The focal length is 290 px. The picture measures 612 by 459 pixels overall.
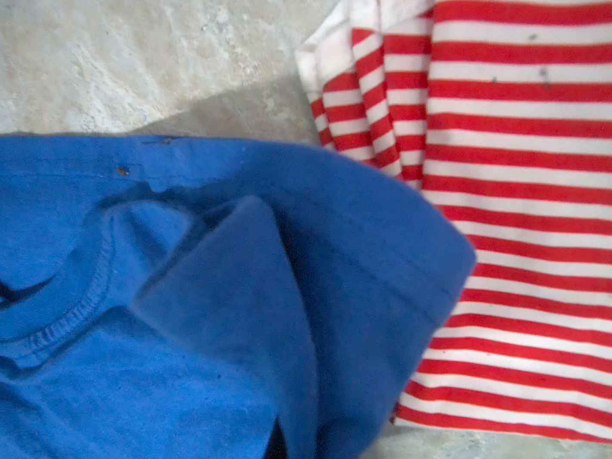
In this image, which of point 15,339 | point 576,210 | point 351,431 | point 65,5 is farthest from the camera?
point 15,339

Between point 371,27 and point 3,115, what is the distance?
16.9cm

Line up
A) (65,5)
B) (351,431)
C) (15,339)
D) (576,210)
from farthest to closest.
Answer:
1. (15,339)
2. (65,5)
3. (576,210)
4. (351,431)

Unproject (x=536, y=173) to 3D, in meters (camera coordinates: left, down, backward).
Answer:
(-0.076, -0.017, -0.097)

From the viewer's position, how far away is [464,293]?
112mm

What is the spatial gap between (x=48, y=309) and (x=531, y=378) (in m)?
0.221

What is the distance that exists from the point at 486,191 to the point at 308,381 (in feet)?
0.271

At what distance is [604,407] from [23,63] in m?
0.277

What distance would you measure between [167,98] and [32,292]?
119mm

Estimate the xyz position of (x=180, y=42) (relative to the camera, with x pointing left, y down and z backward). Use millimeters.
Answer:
(50, -69, -117)

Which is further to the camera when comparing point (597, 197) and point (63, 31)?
point (63, 31)

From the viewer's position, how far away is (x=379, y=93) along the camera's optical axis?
0.330 feet

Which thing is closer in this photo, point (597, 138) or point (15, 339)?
point (597, 138)

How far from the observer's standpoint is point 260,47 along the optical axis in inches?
4.41

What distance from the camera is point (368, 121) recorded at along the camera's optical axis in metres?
0.103

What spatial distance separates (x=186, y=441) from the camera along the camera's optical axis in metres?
0.141

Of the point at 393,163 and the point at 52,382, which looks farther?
the point at 52,382

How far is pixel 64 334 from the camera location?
14.0cm

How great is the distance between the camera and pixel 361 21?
0.319 feet

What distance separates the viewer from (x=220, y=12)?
0.112 metres

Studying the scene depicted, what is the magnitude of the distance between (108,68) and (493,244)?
0.548ft

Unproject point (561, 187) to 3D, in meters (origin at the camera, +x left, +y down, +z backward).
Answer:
(-0.084, -0.013, -0.097)

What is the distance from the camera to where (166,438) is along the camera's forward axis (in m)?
0.144
